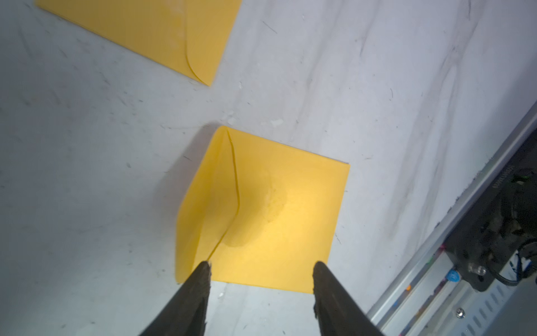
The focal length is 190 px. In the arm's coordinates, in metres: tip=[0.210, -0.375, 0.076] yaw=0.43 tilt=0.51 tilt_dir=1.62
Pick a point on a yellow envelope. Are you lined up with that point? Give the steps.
Yellow envelope: at (275, 217)
Spot straight below the gripper: (249, 233)
Error right in the picture ≈ 0.021 m
Error up in the picture ≈ 0.010 m
Picture right, in the arm's axes = (cos(yaw), sin(yaw)) = (cos(0.43), sin(0.43)) = (0.909, 0.417)
Picture up, in the arm's axes = (-sin(yaw), cos(yaw)) = (-0.417, 0.909)
Move = error right × picture right + error up × picture up = 0.021 × (0.909, 0.417) + 0.010 × (-0.417, 0.909) = (0.015, 0.018) m
Goal = tip + move = (0.210, -0.375) + (0.015, 0.018) = (0.225, -0.357) m
Distance to move = √(0.015² + 0.018²) = 0.023 m
Lined up (within 0.02 m)? 0.023 ≥ 0.02, so no
